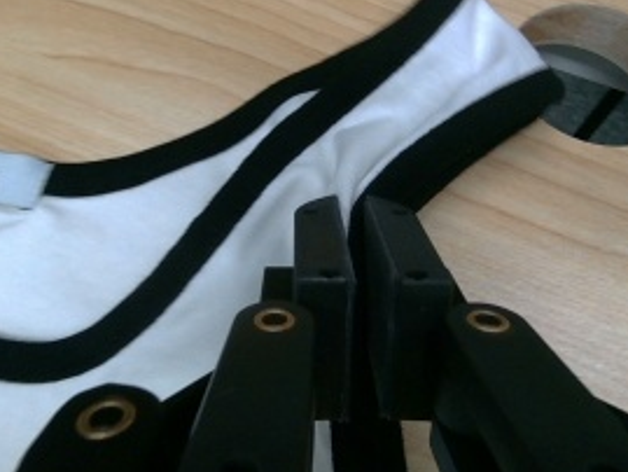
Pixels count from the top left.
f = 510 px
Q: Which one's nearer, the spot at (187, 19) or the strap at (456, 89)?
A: the strap at (456, 89)
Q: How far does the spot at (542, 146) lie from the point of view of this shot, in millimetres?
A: 136 millimetres
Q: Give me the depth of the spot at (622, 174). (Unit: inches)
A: 5.2 inches
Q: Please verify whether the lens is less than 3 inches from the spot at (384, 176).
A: no
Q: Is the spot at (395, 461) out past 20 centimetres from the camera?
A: no
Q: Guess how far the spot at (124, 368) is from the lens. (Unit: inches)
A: 4.5 inches
